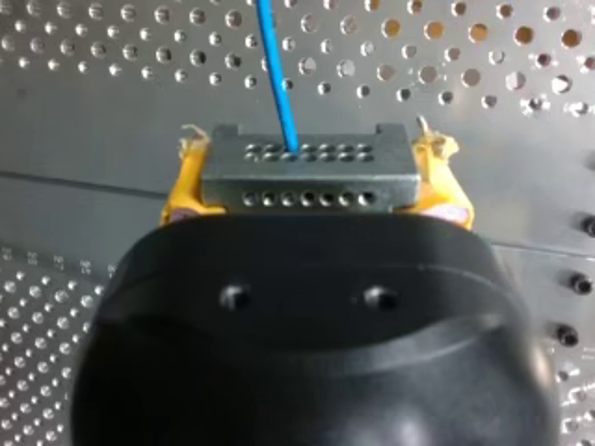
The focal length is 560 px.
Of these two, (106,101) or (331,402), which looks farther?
(106,101)

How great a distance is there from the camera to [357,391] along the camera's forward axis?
2.61 inches

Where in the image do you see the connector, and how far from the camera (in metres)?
(305,162), 0.125 metres

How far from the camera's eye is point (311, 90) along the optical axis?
0.289m

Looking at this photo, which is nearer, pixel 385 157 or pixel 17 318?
pixel 385 157

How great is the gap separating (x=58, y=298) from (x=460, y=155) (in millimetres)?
274

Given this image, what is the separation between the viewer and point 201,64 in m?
0.300

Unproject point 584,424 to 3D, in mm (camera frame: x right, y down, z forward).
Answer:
(156, 110, 306)

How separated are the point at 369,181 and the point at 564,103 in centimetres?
18.4

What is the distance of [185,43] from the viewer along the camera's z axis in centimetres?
29.9

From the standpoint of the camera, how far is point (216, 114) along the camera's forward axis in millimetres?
307

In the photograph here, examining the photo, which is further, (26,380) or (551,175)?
(26,380)

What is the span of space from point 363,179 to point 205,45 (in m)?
0.206

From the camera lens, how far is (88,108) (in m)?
0.326

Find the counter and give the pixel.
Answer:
(501, 112)

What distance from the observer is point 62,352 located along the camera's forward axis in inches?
15.31

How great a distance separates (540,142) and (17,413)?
40.4 cm

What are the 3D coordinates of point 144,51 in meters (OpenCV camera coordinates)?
(-0.084, -0.094, 0.306)

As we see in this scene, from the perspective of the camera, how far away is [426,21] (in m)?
0.266
